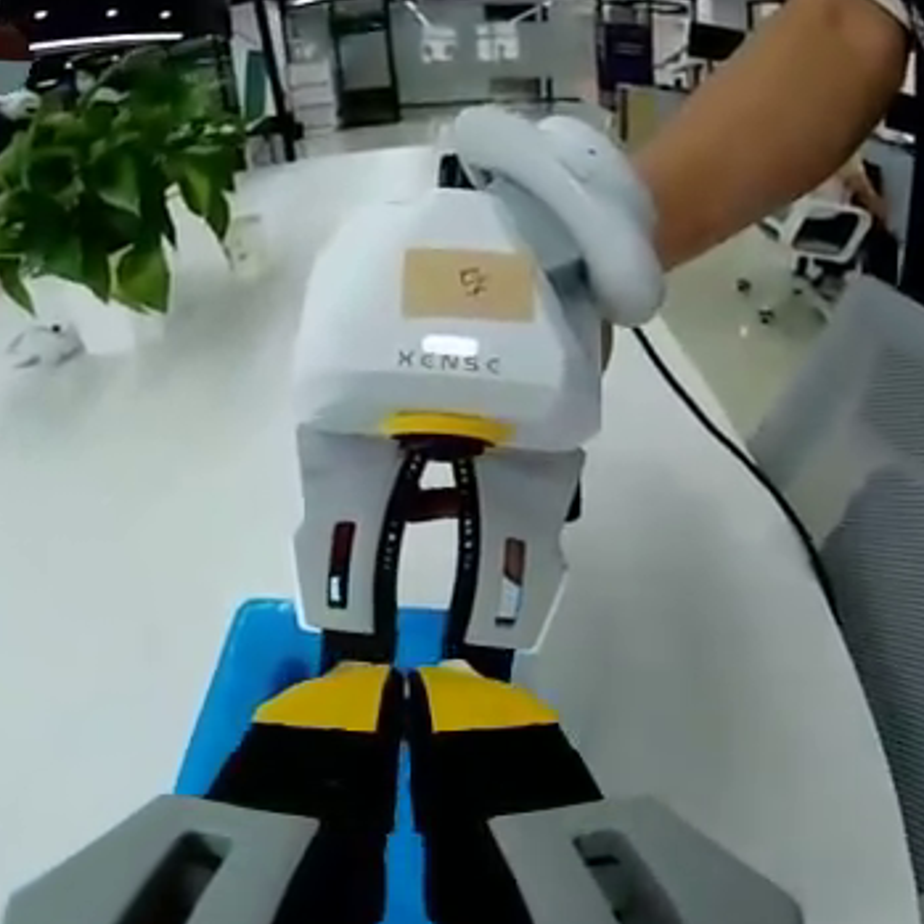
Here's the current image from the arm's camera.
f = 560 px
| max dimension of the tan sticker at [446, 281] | 26 mm. |
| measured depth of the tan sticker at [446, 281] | 110 mm. |
